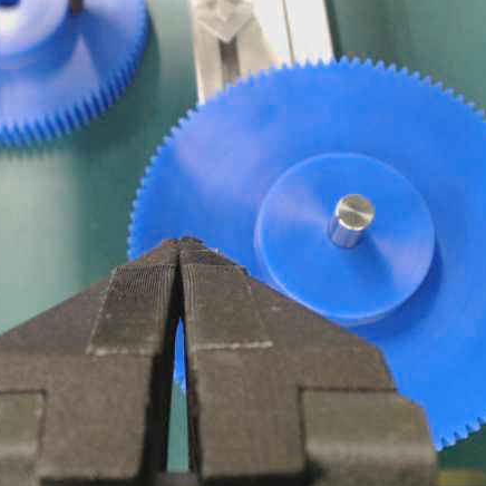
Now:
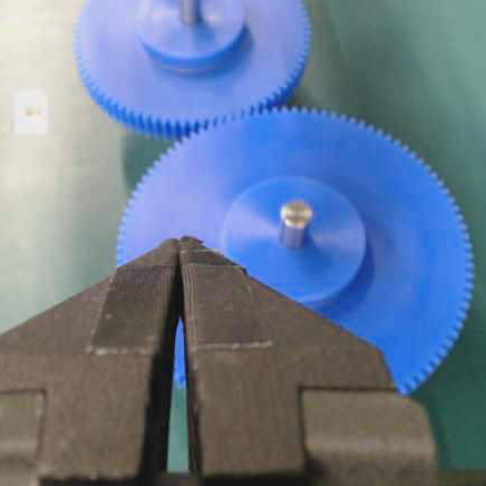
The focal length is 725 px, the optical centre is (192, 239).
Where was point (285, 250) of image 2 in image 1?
[336, 250]
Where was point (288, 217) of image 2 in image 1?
[344, 215]
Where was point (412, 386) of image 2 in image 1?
[476, 431]
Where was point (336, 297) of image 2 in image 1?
[392, 312]
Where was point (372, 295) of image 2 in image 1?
[436, 312]
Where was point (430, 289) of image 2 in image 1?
out of view
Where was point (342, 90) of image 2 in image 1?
[409, 28]
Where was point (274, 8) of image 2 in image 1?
out of view
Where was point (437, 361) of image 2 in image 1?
out of view
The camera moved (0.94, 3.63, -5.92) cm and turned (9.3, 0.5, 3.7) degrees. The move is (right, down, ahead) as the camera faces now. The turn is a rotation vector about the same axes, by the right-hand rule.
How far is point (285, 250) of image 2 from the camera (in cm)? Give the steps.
Match in image 1: (336, 250)
Lens distortion: small
Corrected for the turn = (336, 250) rotated by (-9.3, -0.5, -3.7) degrees = (336, 360)
Parallax in y = 360 - 250 = 110 px
Pixels from centre = 360 - 239 = 121 px
Depth = (focal length * move down - pixels from centre * move ahead) / parallax = (725 * 3.63 - 121 * (-5.92)) / 110 = (2631.75 - (-716.32)) / 110 = 3348.07 / 110 = 30.4 cm
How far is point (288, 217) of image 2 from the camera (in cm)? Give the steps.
Match in image 1: (344, 215)
Lens distortion: small
Corrected for the turn = (344, 215) rotated by (-9.3, -0.5, -3.7) degrees = (340, 323)
Parallax in y = 323 - 217 = 106 px
Pixels from centre = 323 - 239 = 84 px
Depth = (focal length * move down - pixels from centre * move ahead) / parallax = (725 * 3.63 - 84 * (-5.92)) / 106 = (2631.75 - (-497.28)) / 106 = 3129.03 / 106 = 29.5 cm
